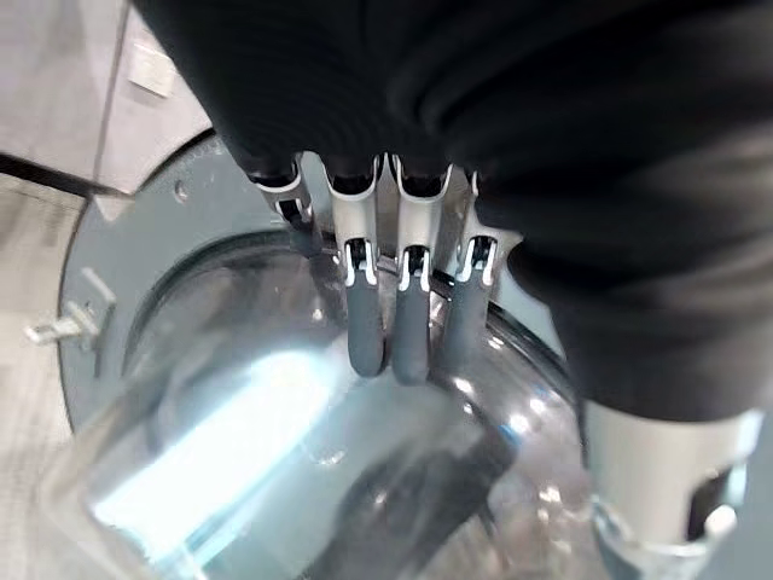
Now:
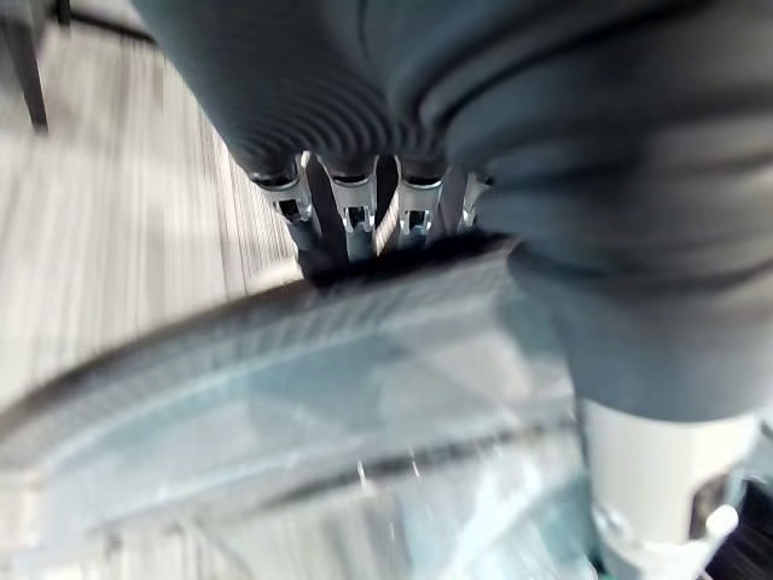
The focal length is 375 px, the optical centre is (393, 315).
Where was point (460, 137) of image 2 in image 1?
on the gripper
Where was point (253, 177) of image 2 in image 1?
on the gripper
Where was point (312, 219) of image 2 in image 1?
on the gripper
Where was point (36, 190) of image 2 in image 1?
out of view
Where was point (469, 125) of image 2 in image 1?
on the gripper
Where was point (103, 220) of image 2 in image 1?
out of view
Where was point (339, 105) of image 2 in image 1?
on the gripper
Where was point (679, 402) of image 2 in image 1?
on the gripper
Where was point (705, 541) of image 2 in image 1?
on the gripper
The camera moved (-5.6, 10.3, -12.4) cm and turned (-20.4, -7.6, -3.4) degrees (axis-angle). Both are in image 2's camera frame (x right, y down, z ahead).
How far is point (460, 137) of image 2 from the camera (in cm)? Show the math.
Same point in image 1: it moves with the camera, so can't triangulate
Depth by eye ≈ 6.3 cm
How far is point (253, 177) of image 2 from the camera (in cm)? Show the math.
Same point in image 1: it moves with the camera, so can't triangulate
Depth by eye ≈ 11.3 cm
